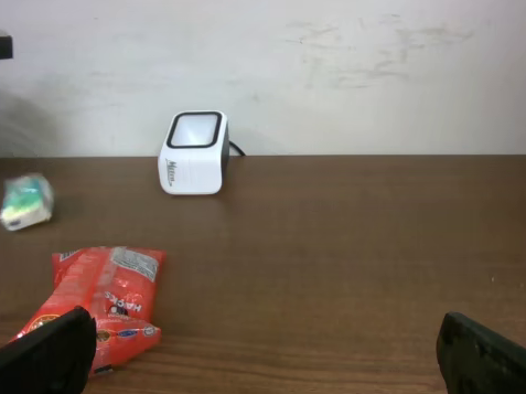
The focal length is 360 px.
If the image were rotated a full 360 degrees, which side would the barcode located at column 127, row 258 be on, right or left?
Left
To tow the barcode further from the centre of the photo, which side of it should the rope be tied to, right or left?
Left
